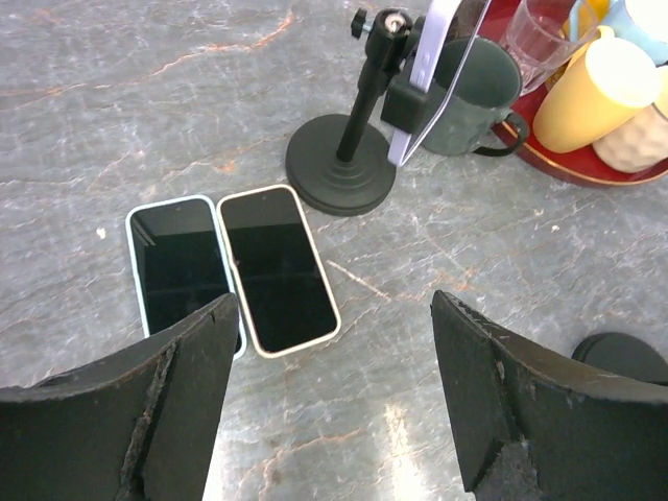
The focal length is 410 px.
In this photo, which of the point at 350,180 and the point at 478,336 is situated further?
the point at 350,180

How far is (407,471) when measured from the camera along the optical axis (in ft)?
1.100

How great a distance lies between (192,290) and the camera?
1.117 ft

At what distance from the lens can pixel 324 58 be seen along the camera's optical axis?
1.520 ft

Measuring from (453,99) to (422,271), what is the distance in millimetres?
161

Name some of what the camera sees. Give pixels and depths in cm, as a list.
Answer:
- phone [430, 73]: 21.5 cm

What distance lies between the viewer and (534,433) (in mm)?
73

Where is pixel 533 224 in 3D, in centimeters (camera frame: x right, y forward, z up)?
(20.9, 43.9, 2.9)

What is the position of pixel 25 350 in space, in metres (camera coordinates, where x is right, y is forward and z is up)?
(-0.244, 0.315, -0.076)

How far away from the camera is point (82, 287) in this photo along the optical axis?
1.106ft

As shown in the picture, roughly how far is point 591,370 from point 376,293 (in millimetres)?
301

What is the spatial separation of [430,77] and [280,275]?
0.680ft

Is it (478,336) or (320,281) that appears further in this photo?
(320,281)

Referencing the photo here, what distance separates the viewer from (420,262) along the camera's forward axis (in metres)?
0.400

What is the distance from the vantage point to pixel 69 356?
31.9cm

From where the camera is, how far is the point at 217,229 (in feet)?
1.187

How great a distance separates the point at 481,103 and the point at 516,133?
5.8cm

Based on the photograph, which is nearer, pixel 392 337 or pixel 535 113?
pixel 392 337
